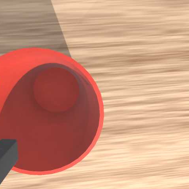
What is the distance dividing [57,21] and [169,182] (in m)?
0.28

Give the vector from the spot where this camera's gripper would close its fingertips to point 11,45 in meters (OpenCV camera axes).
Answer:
(-0.106, -0.094, 0.100)

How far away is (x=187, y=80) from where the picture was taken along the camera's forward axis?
23.9 centimetres

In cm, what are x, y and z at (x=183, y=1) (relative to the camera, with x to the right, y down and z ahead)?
(11.0, -11.5, 21.9)

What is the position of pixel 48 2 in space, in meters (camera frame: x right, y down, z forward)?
(-0.053, -0.107, 0.205)

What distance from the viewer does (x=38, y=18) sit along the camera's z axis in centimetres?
20.7

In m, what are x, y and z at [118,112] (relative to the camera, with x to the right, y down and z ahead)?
(0.032, 0.024, 0.239)

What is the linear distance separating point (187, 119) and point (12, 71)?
231 millimetres

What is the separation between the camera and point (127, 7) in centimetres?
21.4

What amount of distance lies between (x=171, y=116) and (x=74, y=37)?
0.551 ft

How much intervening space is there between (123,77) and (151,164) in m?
0.14

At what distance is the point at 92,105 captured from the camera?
0.488ft

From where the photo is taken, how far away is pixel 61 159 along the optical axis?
0.14m

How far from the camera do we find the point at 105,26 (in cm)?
21.6

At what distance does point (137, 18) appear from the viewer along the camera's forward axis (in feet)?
0.71

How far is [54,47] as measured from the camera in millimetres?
215

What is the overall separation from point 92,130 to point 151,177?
0.18 meters

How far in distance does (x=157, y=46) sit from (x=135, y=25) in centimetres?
3.9

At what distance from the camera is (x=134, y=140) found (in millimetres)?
248
